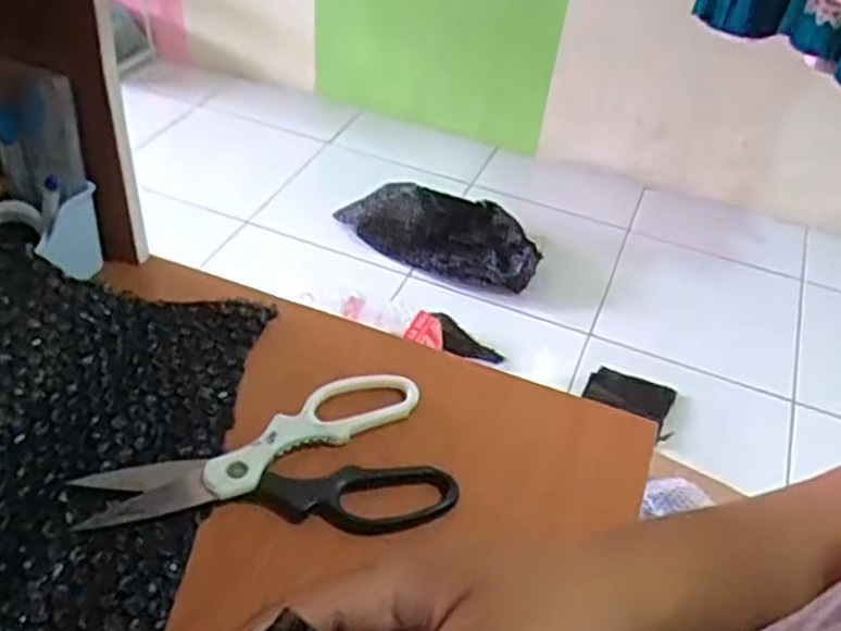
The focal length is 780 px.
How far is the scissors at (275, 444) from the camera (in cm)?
42.3
